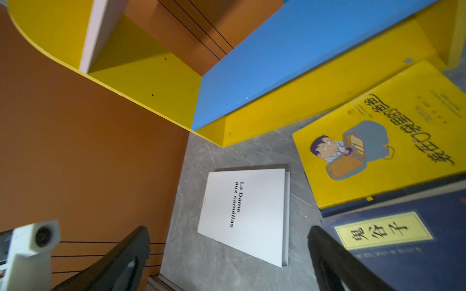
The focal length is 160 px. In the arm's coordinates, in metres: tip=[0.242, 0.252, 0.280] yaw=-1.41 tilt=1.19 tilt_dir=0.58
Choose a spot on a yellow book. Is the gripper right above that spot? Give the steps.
Yellow book: at (389, 142)
Where the gripper would land: (349, 240)
Gap right in the picture ≈ 0.097 m
Gap up in the picture ≈ 0.112 m
Picture right, in the arm's axes = (cos(yaw), sin(yaw)) = (cos(-1.41), sin(-1.41)) = (0.160, -0.987)
Picture up, in the arm's axes = (-sin(yaw), cos(yaw)) = (0.987, 0.160)
Move = gap right × picture right + gap up × picture up = 0.097 × (0.160, -0.987) + 0.112 × (0.987, 0.160) = (0.126, -0.078) m
Target = tip + move = (0.242, 0.252) + (0.126, -0.078) = (0.368, 0.174) m
Length of the move = √(0.126² + (-0.078)²) = 0.148 m
Lined up (within 0.02 m)? 0.148 ≥ 0.02, so no
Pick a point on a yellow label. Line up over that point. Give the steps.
Yellow label: at (398, 228)
Where the gripper would land: (349, 240)
Gap right in the picture ≈ 0.064 m
Gap up in the picture ≈ 0.010 m
Picture right, in the arm's axes = (cos(yaw), sin(yaw)) = (cos(-1.41), sin(-1.41)) = (0.160, -0.987)
Picture up, in the arm's axes = (-sin(yaw), cos(yaw)) = (0.987, 0.160)
Move = gap right × picture right + gap up × picture up = 0.064 × (0.160, -0.987) + 0.010 × (0.987, 0.160) = (0.020, -0.062) m
Target = tip + move = (0.242, 0.252) + (0.020, -0.062) = (0.262, 0.190) m
Length of the move = √(0.020² + (-0.062)²) = 0.065 m
Lined up before the move (within 0.02 m)? 0.065 ≥ 0.02, so no
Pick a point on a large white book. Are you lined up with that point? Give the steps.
Large white book: at (245, 212)
Where the gripper would land: (349, 240)
Gap right in the picture ≈ -0.191 m
Gap up in the picture ≈ 0.059 m
Picture right, in the arm's axes = (cos(yaw), sin(yaw)) = (cos(-1.41), sin(-1.41)) = (0.160, -0.987)
Picture up, in the arm's axes = (-sin(yaw), cos(yaw)) = (0.987, 0.160)
Move = gap right × picture right + gap up × picture up = -0.191 × (0.160, -0.987) + 0.059 × (0.987, 0.160) = (0.028, 0.198) m
Target = tip + move = (0.242, 0.252) + (0.028, 0.198) = (0.270, 0.450) m
Length of the move = √(0.028² + 0.198²) = 0.200 m
Lined up (within 0.02 m)? 0.200 ≥ 0.02, so no
